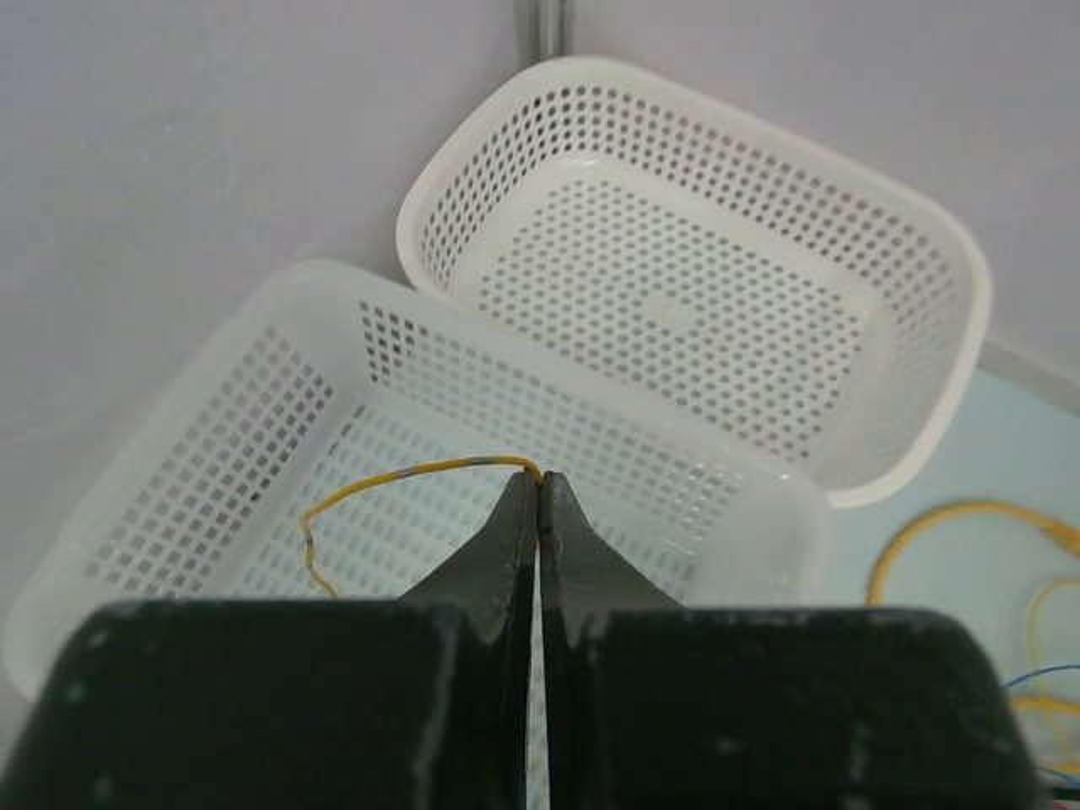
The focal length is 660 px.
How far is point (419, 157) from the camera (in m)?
0.45
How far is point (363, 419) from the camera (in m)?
0.46
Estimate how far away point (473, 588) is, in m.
0.08
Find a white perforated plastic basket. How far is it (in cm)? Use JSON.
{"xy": [680, 245], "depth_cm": 51.2}
